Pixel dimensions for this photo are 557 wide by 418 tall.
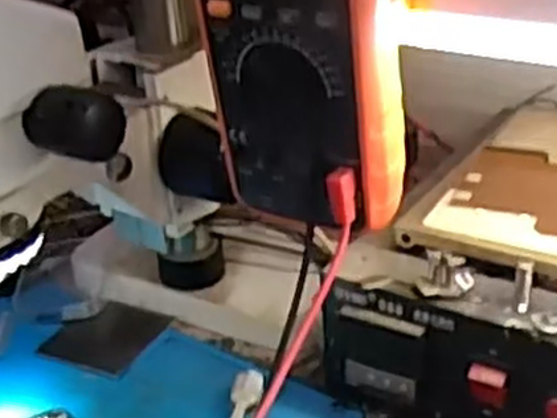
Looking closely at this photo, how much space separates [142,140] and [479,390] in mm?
222

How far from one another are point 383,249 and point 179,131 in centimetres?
13.1

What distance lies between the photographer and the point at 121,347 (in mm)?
596

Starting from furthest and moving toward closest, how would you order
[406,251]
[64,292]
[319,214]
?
[64,292] → [406,251] → [319,214]

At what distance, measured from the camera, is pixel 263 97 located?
432 millimetres

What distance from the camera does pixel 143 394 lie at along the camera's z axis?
55.2 cm

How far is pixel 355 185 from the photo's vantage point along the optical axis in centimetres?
42.2

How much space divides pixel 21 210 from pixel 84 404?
0.495 ft

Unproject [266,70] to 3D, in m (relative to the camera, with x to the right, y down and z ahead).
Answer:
(-0.005, -0.060, 0.423)

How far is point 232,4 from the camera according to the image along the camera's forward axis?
1.335 feet

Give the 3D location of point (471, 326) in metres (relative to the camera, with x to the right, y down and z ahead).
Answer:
(0.095, 0.058, 0.464)

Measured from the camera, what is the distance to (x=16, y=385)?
22.25 inches

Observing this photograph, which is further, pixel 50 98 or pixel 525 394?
pixel 525 394

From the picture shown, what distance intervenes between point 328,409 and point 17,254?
190 millimetres

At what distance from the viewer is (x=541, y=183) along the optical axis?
1.741 ft

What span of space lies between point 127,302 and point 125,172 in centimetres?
14.1

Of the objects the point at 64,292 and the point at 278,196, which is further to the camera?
the point at 64,292

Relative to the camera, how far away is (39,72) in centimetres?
42.0

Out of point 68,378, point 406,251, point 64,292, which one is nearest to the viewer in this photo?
point 406,251

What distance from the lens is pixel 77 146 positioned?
42.2 centimetres

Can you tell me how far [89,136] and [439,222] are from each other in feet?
0.627

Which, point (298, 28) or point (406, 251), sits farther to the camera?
point (406, 251)

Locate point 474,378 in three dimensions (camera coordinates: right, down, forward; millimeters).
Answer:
(97, 84, 466)
